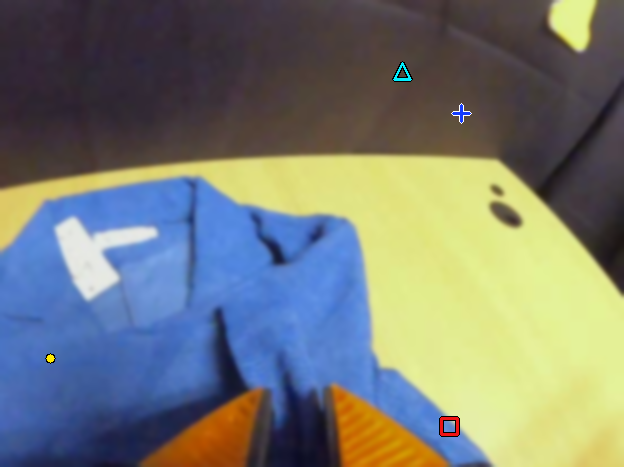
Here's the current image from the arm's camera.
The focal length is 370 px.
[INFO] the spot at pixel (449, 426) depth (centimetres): 18.9
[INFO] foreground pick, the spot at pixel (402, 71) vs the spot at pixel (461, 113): spot at pixel (402, 71)
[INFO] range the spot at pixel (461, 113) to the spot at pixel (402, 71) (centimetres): 13.2
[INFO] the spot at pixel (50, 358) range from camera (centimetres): 17.6
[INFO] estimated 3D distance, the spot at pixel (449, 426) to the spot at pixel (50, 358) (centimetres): 26.6
